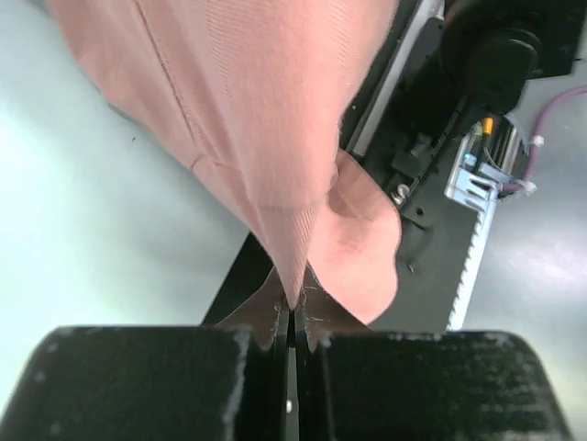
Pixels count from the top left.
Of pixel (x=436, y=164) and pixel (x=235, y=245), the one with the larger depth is pixel (x=436, y=164).
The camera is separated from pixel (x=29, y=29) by 25.7cm.
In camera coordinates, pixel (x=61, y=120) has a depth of 24.4cm.
